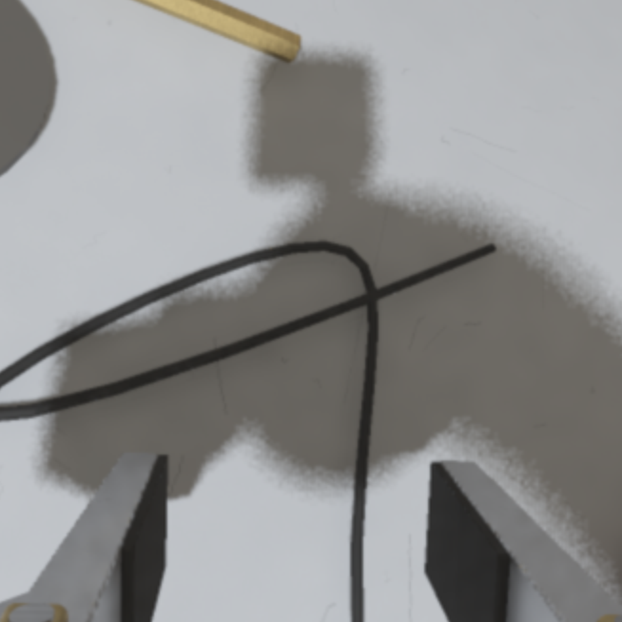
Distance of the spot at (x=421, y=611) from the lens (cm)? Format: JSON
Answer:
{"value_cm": 18.1}
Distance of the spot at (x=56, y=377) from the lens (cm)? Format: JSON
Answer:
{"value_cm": 16.4}
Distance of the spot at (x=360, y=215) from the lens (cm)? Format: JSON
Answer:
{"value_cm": 22.5}
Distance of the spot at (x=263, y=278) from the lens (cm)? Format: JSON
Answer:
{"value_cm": 20.0}
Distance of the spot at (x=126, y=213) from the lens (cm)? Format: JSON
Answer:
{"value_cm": 18.9}
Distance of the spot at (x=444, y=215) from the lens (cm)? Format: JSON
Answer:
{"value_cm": 24.1}
